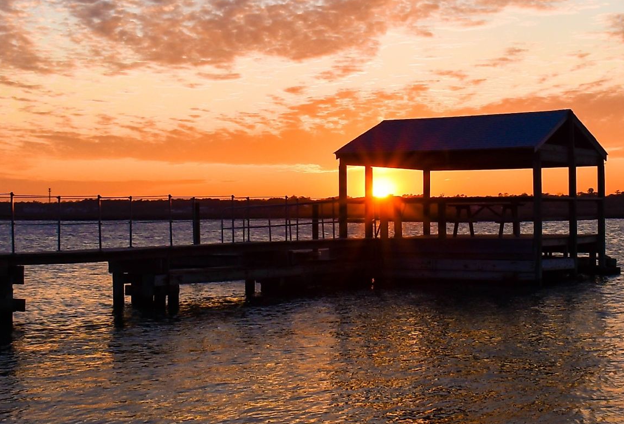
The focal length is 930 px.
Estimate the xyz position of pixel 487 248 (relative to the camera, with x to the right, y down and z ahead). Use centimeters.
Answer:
(616, 130, 3242)

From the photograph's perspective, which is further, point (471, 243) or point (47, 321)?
point (471, 243)

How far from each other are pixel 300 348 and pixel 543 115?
16.4 meters

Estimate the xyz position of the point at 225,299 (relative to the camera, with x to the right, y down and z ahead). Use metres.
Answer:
(-2.95, 3.00, 32.05)

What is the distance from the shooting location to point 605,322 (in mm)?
24225

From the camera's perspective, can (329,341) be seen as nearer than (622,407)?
No

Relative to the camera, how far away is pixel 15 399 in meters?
15.2

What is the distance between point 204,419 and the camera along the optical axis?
1327 cm

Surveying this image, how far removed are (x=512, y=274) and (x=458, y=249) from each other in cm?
214

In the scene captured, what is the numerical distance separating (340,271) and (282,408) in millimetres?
19704

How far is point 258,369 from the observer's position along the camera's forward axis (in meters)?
17.5

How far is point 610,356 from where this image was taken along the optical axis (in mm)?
18665

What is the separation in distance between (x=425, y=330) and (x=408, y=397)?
797 cm

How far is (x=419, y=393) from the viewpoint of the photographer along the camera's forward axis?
49.2ft

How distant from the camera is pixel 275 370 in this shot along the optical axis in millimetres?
17380

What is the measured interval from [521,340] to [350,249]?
13635 millimetres

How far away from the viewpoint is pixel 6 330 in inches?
963

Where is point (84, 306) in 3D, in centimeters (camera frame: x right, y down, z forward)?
(-750, 311, 3109)

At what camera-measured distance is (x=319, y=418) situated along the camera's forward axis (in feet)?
43.5

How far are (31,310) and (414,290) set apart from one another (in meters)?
12.8

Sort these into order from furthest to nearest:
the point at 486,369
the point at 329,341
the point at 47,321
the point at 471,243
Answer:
the point at 471,243
the point at 47,321
the point at 329,341
the point at 486,369

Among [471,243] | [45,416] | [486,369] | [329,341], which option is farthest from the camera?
[471,243]

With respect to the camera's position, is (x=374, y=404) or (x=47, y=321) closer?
(x=374, y=404)
